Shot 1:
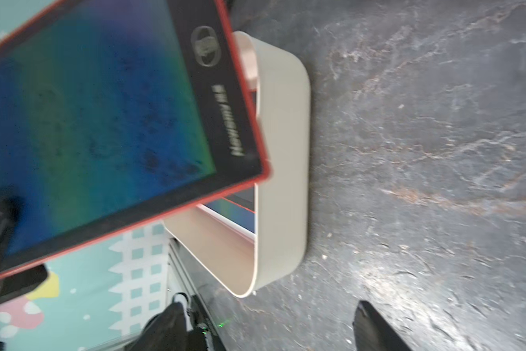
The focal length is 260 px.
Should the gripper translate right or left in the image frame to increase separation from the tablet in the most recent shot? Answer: right
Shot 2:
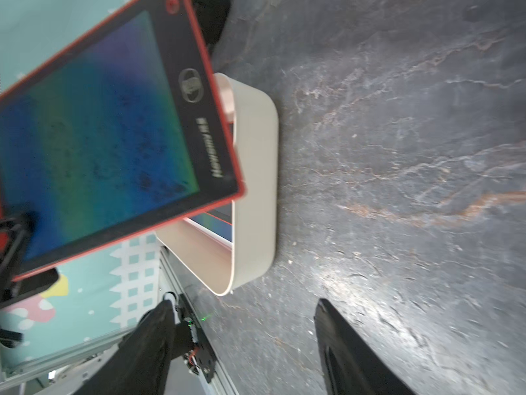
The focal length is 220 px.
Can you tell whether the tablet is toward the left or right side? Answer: left
